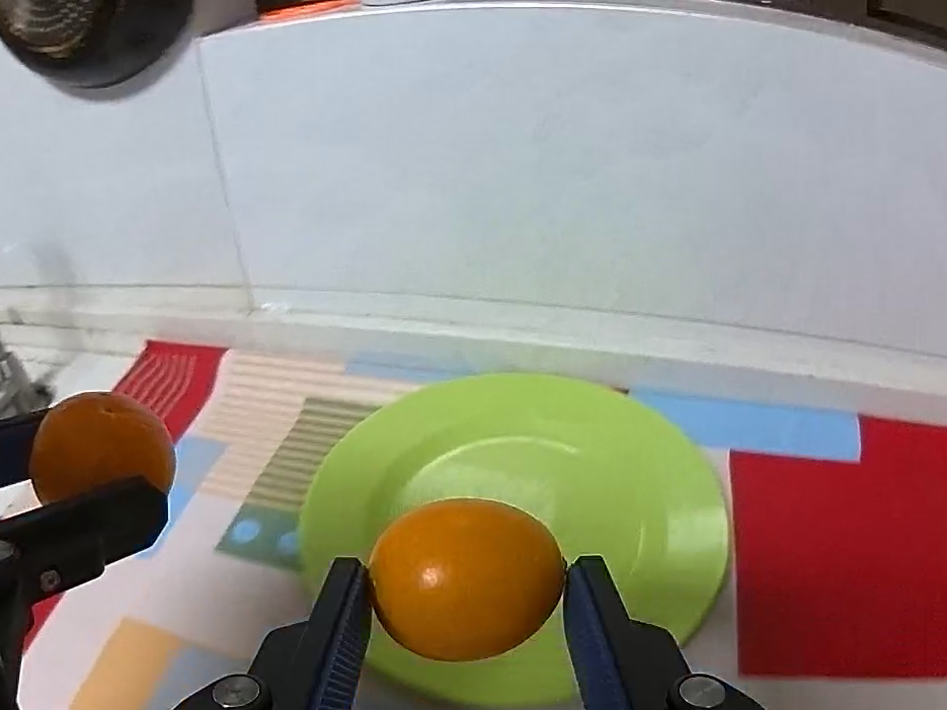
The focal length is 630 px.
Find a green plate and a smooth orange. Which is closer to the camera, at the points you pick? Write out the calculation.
Green plate: pixel (618, 484), depth ≈ 33.2 cm
Smooth orange: pixel (466, 575), depth ≈ 10.3 cm
Comparison: 10.3 < 33.2
Closer: smooth orange
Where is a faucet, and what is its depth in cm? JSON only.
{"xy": [15, 392], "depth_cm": 43.3}
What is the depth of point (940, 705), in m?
0.209
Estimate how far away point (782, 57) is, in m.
0.251
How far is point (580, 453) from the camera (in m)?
0.353
